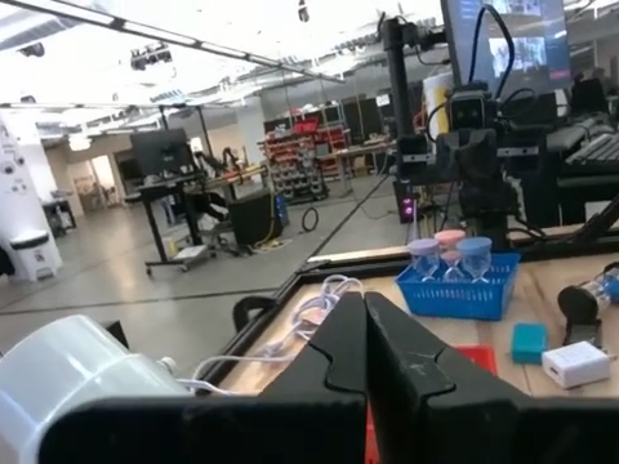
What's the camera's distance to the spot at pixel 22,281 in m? 5.30
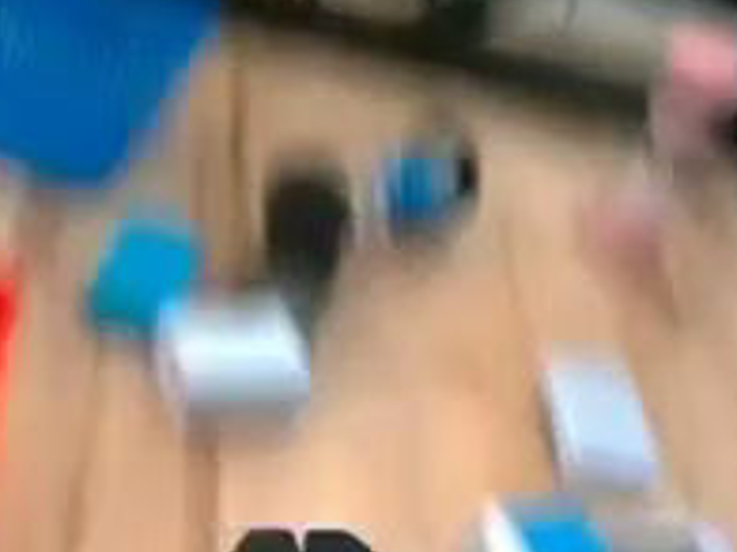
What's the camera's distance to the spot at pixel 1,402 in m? 0.40
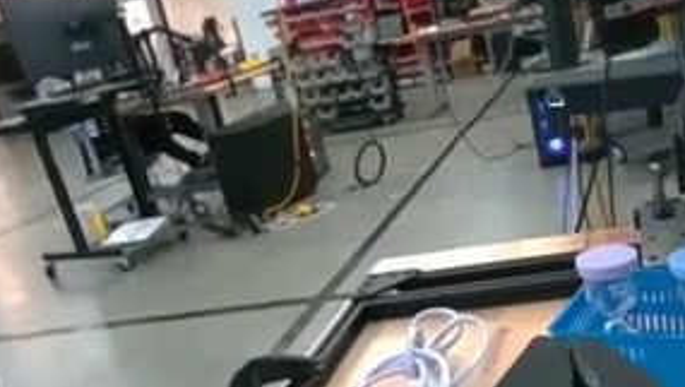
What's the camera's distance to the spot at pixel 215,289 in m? 3.70
